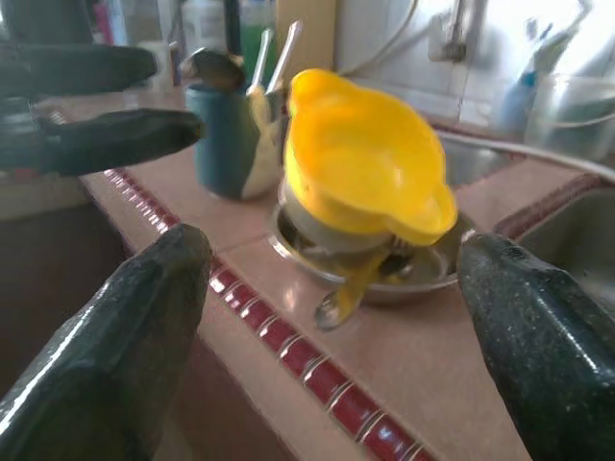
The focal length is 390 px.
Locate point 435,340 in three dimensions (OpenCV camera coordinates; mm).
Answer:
(70, 64, 210)

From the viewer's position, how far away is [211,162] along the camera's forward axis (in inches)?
12.99

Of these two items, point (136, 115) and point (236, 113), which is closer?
point (136, 115)

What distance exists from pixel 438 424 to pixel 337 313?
6.5cm

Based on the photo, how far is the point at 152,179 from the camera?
39.7 cm

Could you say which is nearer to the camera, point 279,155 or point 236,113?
point 236,113

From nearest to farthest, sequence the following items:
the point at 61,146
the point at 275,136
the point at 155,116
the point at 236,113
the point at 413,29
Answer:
1. the point at 61,146
2. the point at 155,116
3. the point at 236,113
4. the point at 275,136
5. the point at 413,29

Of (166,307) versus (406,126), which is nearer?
(166,307)

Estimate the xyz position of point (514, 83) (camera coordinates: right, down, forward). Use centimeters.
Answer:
(29.4, -20.1, 55.0)

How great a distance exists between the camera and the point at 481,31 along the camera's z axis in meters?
0.63

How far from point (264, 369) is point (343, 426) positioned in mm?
63

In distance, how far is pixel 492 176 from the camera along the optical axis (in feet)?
1.48

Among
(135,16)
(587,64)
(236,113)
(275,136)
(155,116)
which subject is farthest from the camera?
(135,16)

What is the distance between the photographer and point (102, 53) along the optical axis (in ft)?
0.66

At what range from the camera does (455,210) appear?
24.0cm

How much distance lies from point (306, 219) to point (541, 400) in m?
0.21

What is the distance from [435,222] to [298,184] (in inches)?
3.50

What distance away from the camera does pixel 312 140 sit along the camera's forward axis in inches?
11.30

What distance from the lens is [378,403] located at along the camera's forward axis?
176 millimetres

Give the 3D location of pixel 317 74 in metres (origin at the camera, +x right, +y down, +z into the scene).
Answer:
(0.007, -0.108, 0.278)

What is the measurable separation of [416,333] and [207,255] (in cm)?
15.5

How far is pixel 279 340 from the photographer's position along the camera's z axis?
21.0 centimetres

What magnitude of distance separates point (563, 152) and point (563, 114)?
0.05 m
